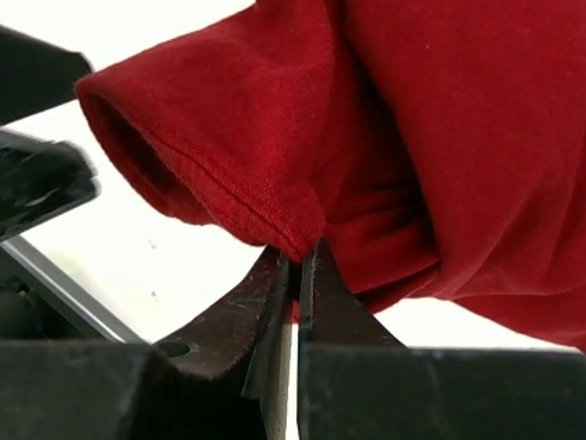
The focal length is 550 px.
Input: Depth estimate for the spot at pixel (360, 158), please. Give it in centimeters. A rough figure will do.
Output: 16 cm
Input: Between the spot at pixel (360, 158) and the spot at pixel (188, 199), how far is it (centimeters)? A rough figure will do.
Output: 5 cm
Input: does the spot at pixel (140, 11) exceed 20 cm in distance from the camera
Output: yes
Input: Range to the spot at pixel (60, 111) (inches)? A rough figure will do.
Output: 17 in
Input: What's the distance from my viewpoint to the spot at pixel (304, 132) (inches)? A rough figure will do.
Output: 5 in
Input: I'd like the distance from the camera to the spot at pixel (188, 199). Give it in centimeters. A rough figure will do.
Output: 16 cm
